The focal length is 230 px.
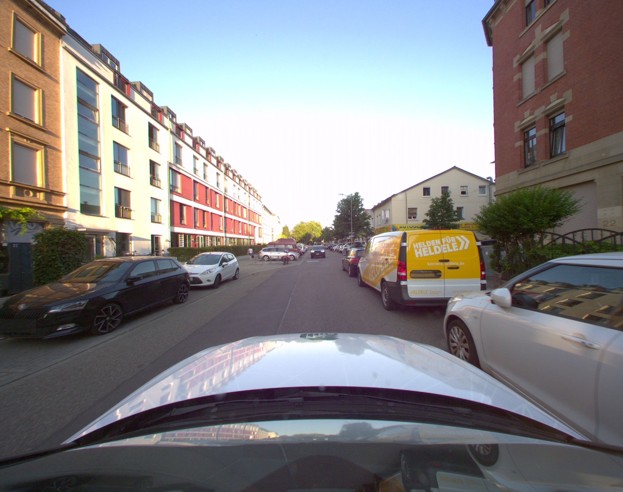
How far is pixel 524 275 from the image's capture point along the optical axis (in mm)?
2146

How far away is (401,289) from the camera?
466 cm

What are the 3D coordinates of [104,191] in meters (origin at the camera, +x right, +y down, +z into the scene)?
(-15.61, -3.90, 17.26)

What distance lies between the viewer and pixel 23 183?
12.6 meters

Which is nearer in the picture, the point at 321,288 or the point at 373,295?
the point at 373,295

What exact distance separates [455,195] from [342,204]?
1583 centimetres

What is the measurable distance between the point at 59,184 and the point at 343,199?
29.8 m

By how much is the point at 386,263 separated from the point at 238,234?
45.1 metres

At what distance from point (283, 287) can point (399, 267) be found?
521cm

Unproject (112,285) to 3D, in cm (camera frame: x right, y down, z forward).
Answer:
(-431, 86, 493)

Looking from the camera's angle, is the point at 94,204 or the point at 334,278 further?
the point at 94,204

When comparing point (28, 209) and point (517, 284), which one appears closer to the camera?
point (517, 284)

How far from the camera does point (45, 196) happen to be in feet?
44.2

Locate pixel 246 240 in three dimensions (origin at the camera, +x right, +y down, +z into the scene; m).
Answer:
(-15.66, -0.97, 52.74)

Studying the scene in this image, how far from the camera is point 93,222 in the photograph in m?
16.3

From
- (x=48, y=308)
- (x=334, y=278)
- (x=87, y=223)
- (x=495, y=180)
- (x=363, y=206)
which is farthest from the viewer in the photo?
(x=363, y=206)

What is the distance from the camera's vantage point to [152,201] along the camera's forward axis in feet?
74.2

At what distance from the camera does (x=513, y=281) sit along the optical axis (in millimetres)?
2237

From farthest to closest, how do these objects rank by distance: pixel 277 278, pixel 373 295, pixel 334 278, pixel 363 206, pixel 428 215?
pixel 363 206 > pixel 428 215 > pixel 277 278 > pixel 334 278 > pixel 373 295

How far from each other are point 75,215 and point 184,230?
42.0 feet

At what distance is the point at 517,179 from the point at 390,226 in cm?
2025

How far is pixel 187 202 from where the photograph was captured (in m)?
28.5

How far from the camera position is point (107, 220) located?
17.4m
